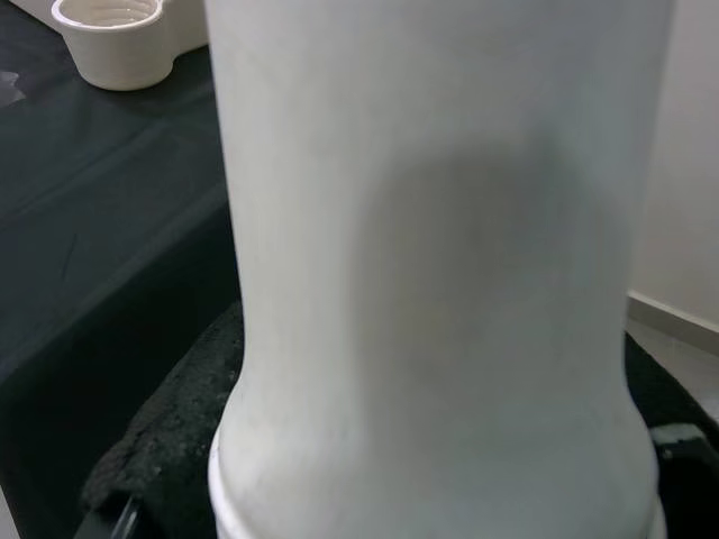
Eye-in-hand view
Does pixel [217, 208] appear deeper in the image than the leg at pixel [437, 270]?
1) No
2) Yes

2)

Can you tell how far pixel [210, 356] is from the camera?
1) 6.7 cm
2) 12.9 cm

1)

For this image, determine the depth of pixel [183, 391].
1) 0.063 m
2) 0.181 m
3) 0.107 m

1)

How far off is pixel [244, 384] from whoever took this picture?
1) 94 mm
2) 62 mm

2)

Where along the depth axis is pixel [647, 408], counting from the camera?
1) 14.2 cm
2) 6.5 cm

2)

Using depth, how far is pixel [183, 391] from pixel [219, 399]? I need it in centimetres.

0.5 cm.

